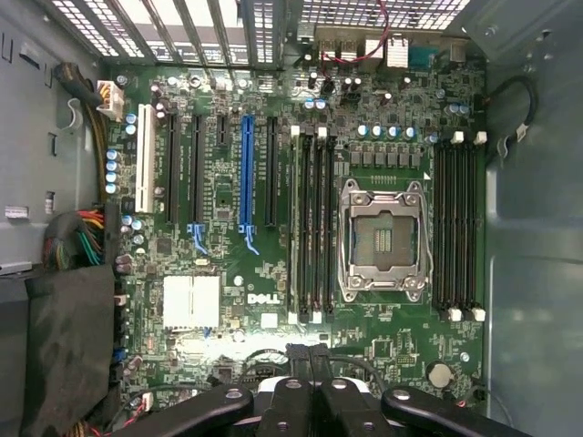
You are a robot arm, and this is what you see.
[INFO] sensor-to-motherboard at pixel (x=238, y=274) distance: 30.2 cm
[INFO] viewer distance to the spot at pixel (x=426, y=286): 31.0 cm
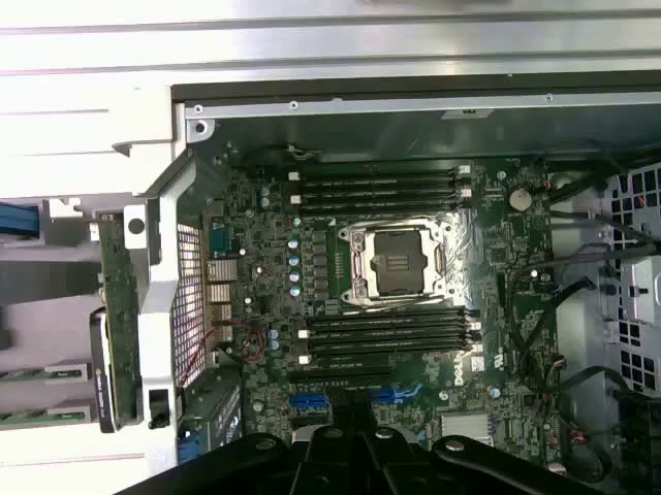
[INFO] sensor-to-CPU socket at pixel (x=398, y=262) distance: 35.8 cm
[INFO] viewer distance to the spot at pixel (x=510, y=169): 36.7 cm
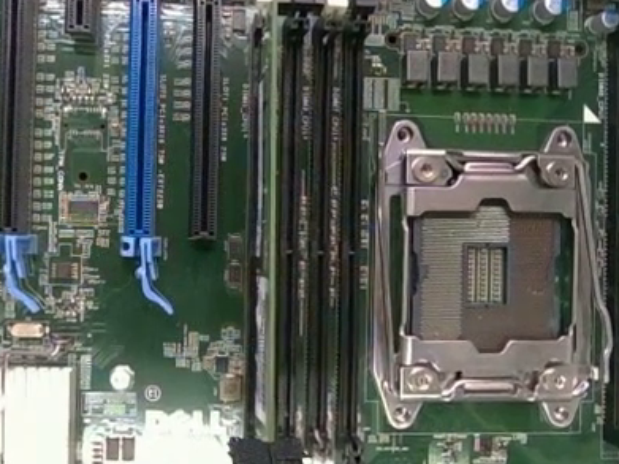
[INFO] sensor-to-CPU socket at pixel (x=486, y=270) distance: 22.1 cm
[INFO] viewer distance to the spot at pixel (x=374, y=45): 21.8 cm
